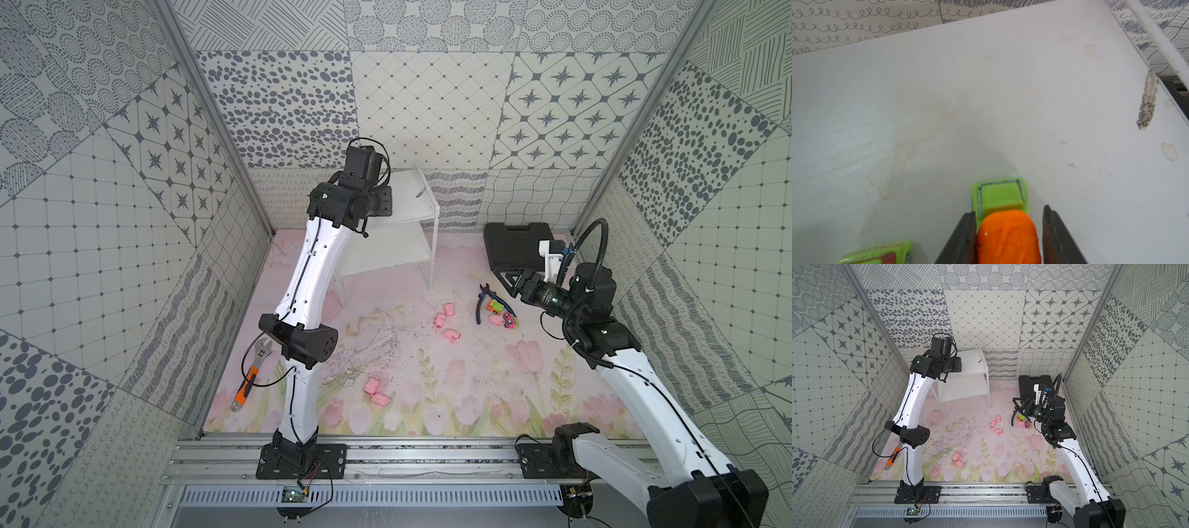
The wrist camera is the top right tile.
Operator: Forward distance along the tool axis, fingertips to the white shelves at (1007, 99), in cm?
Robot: 7.4cm
